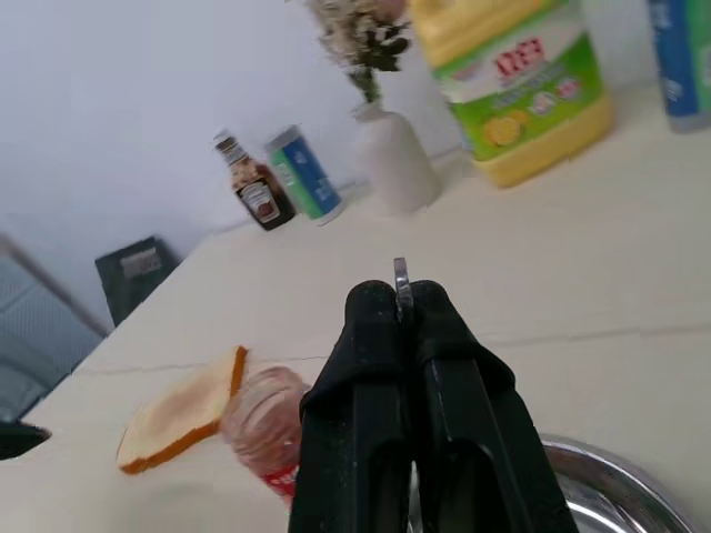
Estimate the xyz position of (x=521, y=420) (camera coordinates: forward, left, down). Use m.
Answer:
(0.063, -0.025, 0.022)

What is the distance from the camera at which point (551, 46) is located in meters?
0.40

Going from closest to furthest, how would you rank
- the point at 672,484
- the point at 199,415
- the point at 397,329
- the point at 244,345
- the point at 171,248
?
the point at 397,329 < the point at 672,484 < the point at 199,415 < the point at 244,345 < the point at 171,248

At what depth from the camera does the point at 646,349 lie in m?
0.25

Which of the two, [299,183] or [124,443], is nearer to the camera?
[124,443]

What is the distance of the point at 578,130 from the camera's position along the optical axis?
43.7 cm

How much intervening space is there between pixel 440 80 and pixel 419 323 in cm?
40.9

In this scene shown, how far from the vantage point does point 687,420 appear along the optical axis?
206 mm

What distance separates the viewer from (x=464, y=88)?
0.42 m

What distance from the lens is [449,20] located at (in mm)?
398

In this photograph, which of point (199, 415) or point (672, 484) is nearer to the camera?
point (672, 484)

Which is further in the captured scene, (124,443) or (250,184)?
(250,184)

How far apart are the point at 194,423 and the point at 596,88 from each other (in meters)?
0.50

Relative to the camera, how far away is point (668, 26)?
349 millimetres

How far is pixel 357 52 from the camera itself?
0.46 m

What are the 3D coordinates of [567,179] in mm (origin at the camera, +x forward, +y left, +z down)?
(432, -217, -86)

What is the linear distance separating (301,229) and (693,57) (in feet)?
1.72

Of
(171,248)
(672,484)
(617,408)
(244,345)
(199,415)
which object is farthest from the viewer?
(171,248)

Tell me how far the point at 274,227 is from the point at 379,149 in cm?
33.2

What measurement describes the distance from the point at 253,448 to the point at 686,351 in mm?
242

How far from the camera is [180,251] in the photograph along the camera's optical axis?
1090 mm

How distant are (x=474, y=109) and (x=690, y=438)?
1.086 feet

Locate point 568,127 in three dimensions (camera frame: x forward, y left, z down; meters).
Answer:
(0.435, -0.220, -0.139)
